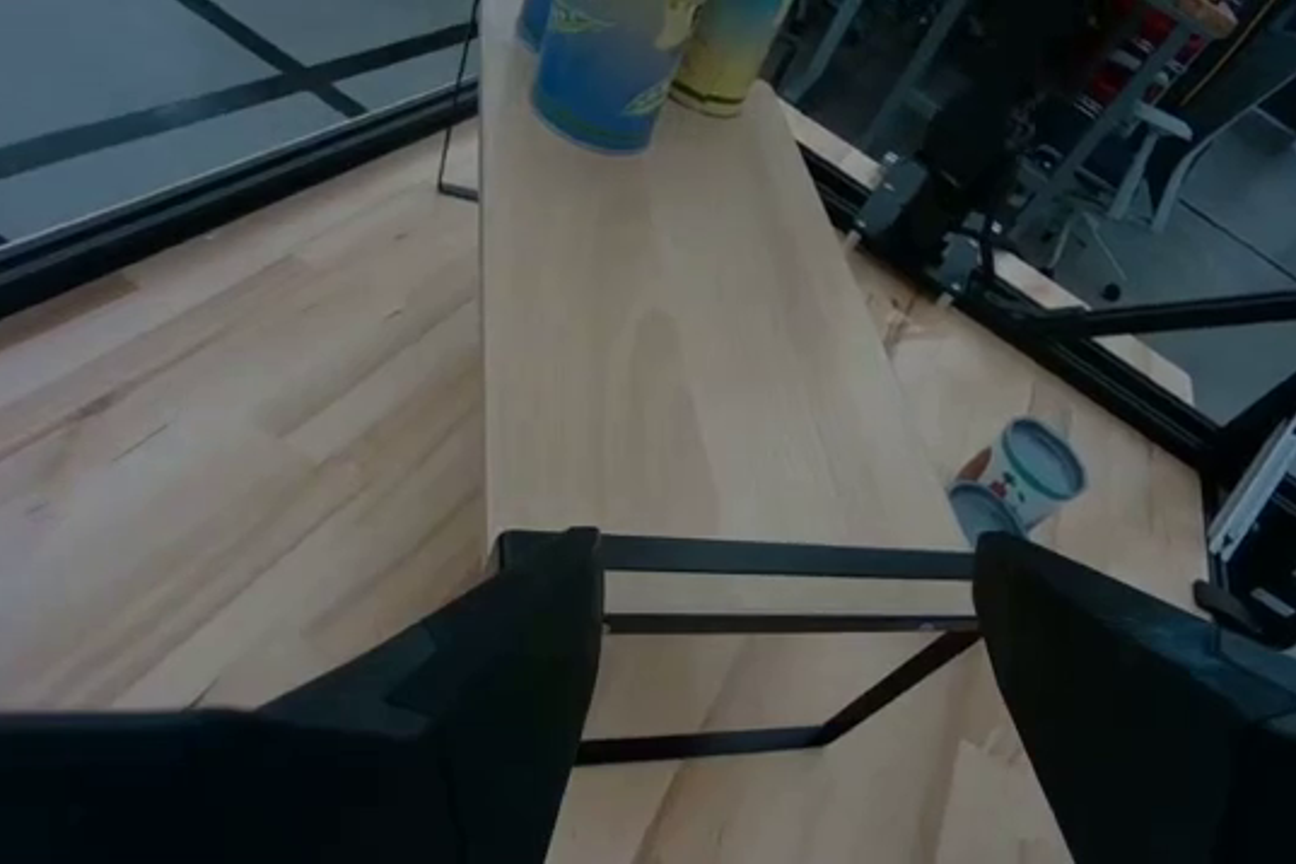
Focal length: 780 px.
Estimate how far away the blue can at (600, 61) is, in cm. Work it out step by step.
True size: about 6.3 cm
Opposite edges: (541, 47), (673, 79)
Apparent size = sqrt((673 - 541)^2 + (79 - 47)^2) = 136 px
Depth = focal length * true size / apparent size = 780 * 6.3 / 136 = 36.1 cm
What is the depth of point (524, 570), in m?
0.09
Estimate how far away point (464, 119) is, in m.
0.61
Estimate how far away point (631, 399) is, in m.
0.30
